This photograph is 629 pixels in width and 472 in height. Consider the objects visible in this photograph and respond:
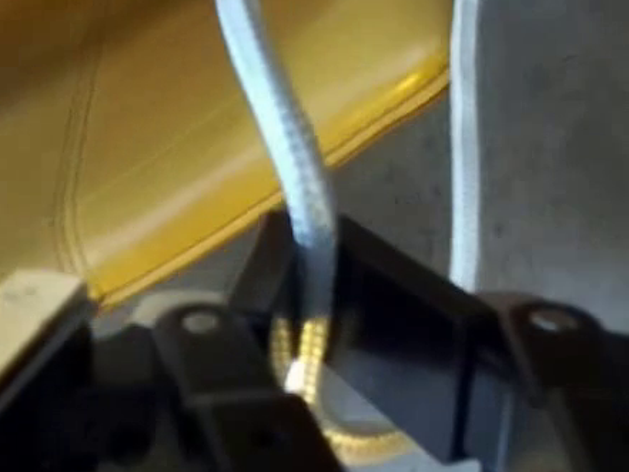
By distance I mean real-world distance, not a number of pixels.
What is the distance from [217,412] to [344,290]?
5.9 cm

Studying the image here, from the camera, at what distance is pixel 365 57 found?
343 mm

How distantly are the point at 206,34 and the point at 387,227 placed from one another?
0.737 ft

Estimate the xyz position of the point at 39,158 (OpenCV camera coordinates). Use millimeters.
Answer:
(-121, -34, 449)

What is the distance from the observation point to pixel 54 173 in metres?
0.438

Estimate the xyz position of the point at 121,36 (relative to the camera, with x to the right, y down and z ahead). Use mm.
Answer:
(-89, -93, 477)

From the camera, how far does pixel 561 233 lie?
0.570 meters

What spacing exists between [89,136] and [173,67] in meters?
0.047

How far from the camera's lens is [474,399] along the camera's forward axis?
0.462 feet

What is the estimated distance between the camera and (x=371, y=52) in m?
0.343

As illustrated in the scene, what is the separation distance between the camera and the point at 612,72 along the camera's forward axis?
641mm

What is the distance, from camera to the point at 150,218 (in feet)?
1.267

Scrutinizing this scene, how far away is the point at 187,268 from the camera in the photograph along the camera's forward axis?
42.5 cm

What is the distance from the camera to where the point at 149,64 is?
44.8 cm

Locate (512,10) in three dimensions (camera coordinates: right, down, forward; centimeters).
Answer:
(12.8, -15.0, 71.5)
